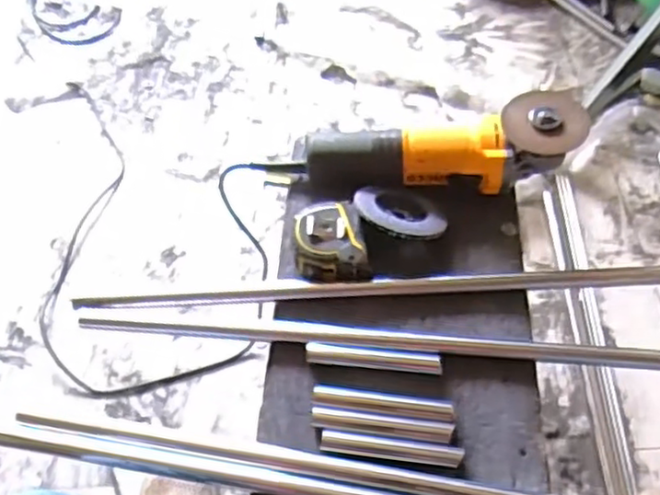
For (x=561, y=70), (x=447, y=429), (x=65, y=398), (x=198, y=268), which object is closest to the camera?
(x=447, y=429)

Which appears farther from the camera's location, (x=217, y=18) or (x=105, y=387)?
(x=217, y=18)

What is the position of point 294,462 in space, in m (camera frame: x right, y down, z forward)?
(-0.031, 0.184, 0.576)

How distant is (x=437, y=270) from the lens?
67.9 centimetres

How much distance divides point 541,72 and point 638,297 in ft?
1.689

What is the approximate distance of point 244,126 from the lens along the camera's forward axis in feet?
4.331

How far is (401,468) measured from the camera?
575 millimetres

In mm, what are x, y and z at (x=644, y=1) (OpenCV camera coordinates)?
(611, -478, 1309)

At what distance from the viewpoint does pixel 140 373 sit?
104.8 centimetres

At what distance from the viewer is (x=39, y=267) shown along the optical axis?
116.0 centimetres

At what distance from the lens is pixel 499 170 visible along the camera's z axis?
68.0 centimetres

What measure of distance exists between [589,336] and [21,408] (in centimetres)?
88.1

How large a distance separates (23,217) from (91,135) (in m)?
0.208

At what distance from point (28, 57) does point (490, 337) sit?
47.72 inches

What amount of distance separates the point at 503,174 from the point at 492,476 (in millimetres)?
294

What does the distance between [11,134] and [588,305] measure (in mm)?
1121

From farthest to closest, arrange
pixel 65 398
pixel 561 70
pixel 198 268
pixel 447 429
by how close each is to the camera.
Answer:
pixel 561 70, pixel 198 268, pixel 65 398, pixel 447 429

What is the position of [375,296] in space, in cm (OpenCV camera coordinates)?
(4.4, 4.8, 65.8)

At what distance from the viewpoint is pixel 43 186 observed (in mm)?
1250

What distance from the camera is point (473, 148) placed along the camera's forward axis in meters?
0.680

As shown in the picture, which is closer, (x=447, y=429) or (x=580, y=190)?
(x=447, y=429)

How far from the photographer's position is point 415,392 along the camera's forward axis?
61.0cm

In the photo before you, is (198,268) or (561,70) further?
(561,70)
